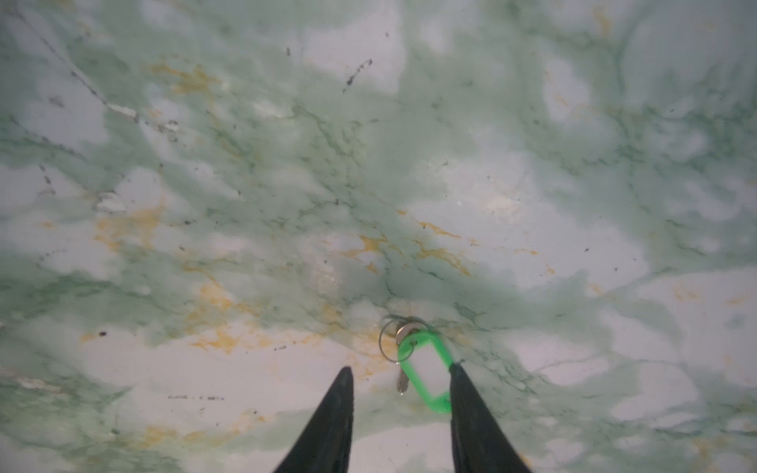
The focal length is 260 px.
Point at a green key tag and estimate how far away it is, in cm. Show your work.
Pixel: (427, 358)
Endpoints: (413, 384), (452, 358)
Size in the image = sqrt((452 - 413)^2 + (384 - 358)^2) = 47 px
Physical size: about 2.4 cm
Depth = focal length * physical size / size in the image = 260 * 2.4 / 47 = 13.3 cm
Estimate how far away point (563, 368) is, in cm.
13.8
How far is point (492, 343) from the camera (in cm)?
13.3
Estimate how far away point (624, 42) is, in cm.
10.1
